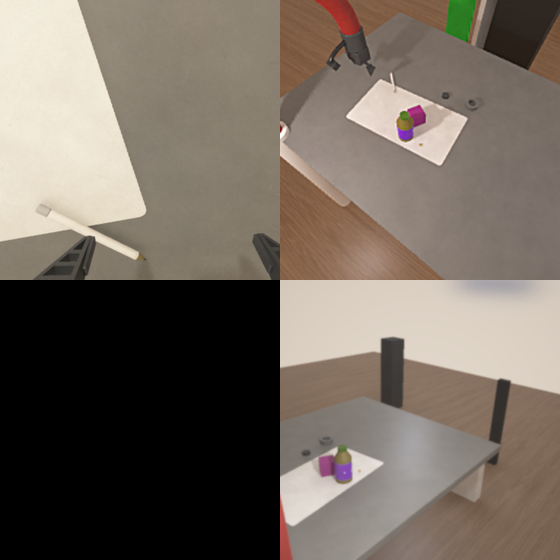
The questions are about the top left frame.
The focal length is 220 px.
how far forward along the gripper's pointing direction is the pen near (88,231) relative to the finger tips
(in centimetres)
7.2 cm.
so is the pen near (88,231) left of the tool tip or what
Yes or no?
Yes.
